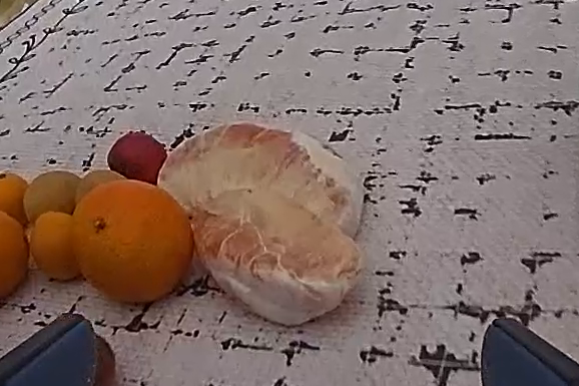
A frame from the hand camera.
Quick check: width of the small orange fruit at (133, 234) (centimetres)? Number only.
3.9
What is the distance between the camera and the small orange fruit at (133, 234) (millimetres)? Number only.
235
